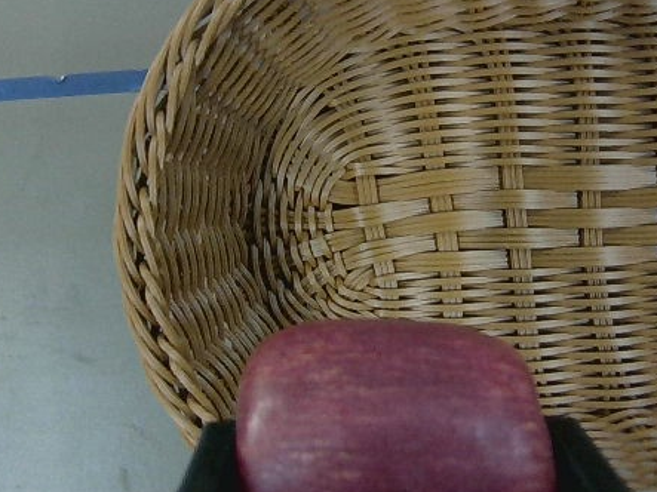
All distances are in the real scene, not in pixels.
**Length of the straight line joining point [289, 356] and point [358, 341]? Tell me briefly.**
Somewhere around 15 millimeters.

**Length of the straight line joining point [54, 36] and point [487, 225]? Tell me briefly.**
Somewhere around 209 millimeters.

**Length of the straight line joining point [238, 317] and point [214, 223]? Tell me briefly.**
Somewhere around 39 millimeters.

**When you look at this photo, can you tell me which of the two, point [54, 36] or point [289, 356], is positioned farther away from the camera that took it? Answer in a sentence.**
That would be point [54, 36].

